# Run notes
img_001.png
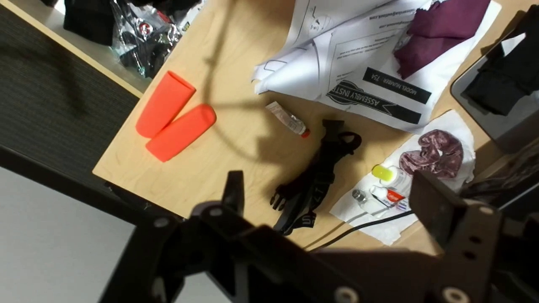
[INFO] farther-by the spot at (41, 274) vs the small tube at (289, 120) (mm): 570
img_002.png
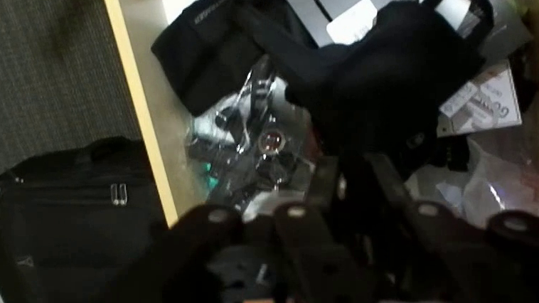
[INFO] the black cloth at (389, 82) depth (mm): 366
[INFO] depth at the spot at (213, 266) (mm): 107
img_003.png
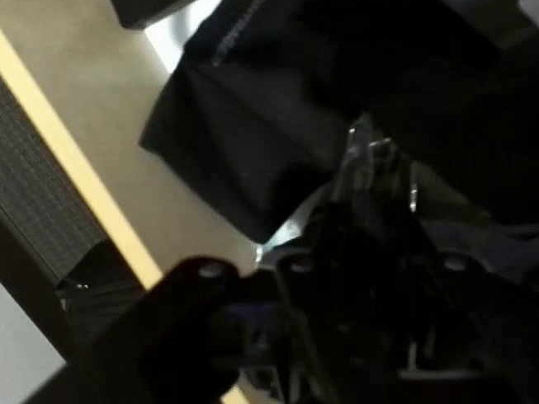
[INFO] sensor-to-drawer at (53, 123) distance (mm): 226
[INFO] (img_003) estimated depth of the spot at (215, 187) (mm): 275
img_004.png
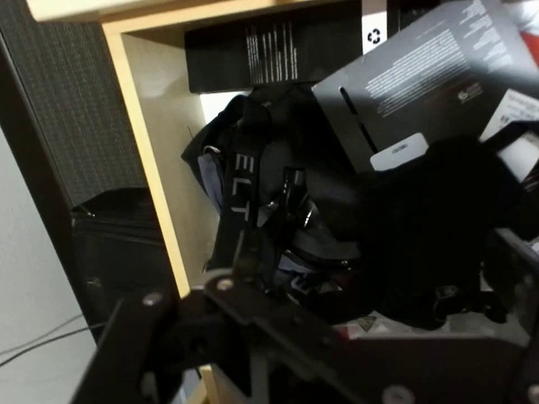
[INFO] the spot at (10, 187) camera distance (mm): 1148
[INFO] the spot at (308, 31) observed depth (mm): 290
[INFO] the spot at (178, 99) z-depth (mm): 339
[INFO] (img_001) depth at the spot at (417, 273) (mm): 88
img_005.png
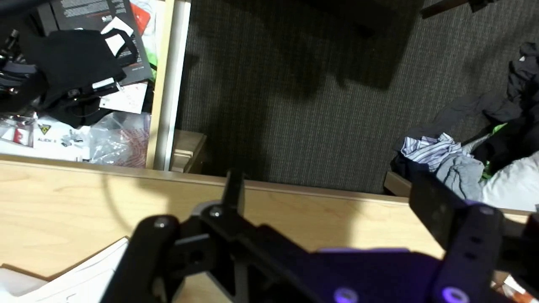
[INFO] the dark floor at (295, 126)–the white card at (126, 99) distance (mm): 717
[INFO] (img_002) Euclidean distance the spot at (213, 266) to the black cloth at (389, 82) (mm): 285
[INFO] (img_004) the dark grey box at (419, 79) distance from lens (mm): 257
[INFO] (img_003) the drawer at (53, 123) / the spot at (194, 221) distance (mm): 79
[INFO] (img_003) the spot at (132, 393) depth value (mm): 90
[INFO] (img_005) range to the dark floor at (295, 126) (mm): 1124
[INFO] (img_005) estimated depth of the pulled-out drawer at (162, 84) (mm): 460
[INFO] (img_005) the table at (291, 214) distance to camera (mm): 390
